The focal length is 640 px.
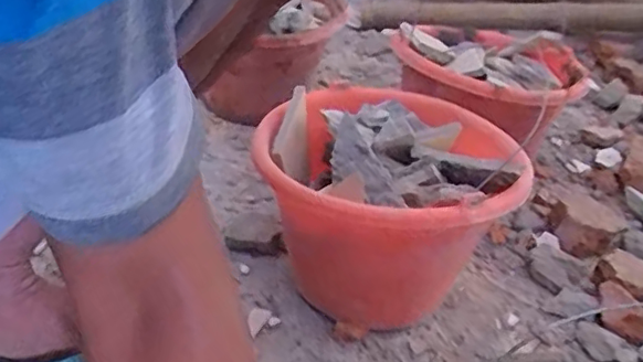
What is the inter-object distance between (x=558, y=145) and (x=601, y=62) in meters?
0.312

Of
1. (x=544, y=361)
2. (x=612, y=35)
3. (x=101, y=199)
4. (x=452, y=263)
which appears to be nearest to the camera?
(x=101, y=199)

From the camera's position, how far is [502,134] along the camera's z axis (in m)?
0.620

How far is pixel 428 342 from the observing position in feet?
1.995

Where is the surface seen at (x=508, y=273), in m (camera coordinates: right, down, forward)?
(0.206, 0.101, 0.701)

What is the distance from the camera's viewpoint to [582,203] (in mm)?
785

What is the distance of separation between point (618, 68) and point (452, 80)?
0.558 metres

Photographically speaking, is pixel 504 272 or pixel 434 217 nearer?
pixel 434 217

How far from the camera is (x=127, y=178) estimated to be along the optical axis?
0.828 ft

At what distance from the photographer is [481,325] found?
0.638 metres

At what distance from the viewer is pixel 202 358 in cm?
28.3

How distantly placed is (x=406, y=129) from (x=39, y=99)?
1.342ft

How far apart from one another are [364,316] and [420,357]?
2.57 inches

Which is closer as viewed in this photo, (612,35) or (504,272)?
(504,272)

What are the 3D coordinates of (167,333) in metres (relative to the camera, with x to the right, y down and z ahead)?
(-0.069, 0.068, 0.284)

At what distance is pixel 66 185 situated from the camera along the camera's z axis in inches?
9.70

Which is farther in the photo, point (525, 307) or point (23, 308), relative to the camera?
point (525, 307)

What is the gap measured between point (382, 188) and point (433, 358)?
181 mm

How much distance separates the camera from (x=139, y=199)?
0.259 meters

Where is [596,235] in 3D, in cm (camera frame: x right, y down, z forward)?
(30.2, 6.0, 70.0)

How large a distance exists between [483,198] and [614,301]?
0.263 m

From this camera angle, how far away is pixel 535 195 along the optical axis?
31.12 inches

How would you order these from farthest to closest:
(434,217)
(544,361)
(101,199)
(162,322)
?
(434,217) > (544,361) > (162,322) > (101,199)
